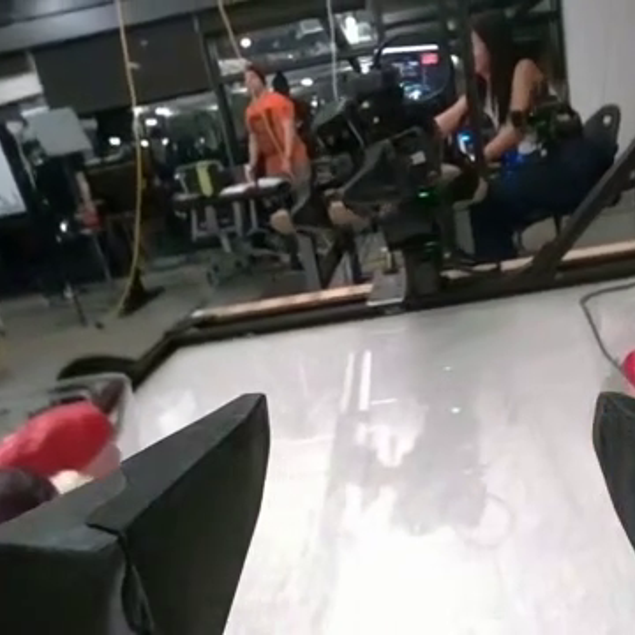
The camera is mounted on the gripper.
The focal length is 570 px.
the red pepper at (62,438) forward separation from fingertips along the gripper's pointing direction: 223 mm
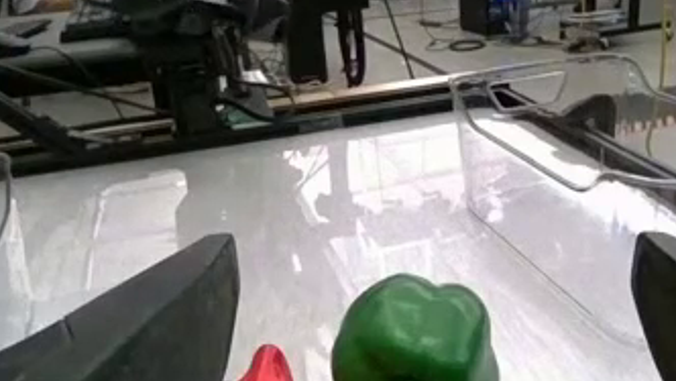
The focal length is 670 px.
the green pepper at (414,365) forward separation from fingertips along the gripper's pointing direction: 139 mm
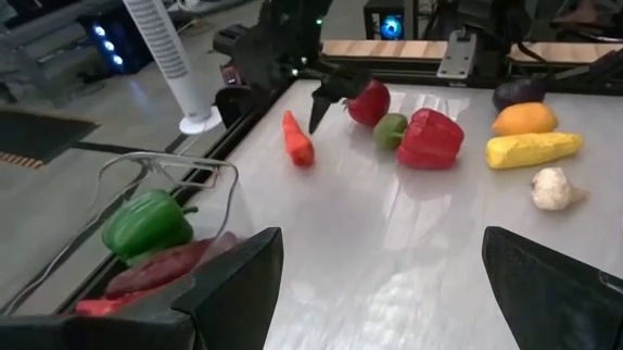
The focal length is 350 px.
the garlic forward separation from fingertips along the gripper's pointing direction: 244 mm
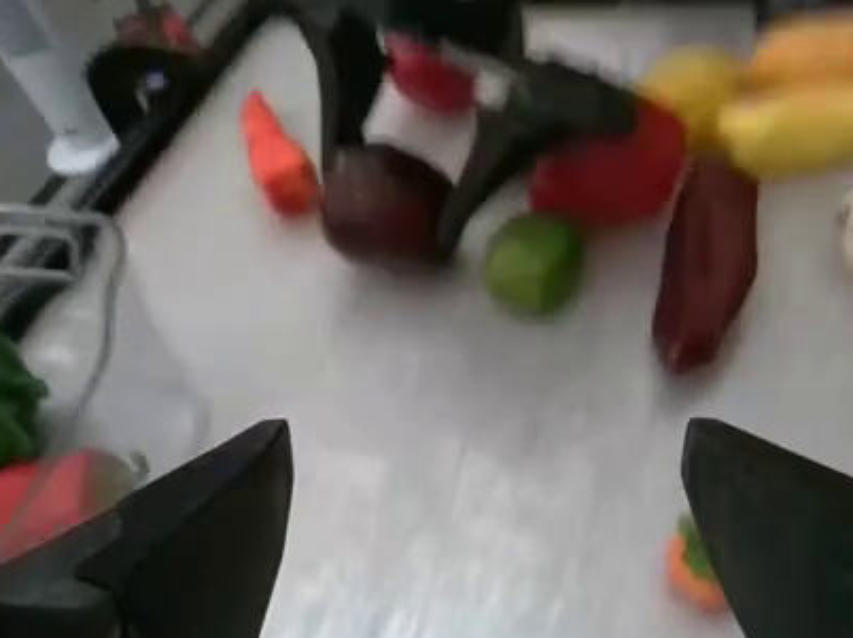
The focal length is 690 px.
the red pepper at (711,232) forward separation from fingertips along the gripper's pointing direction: 215 mm
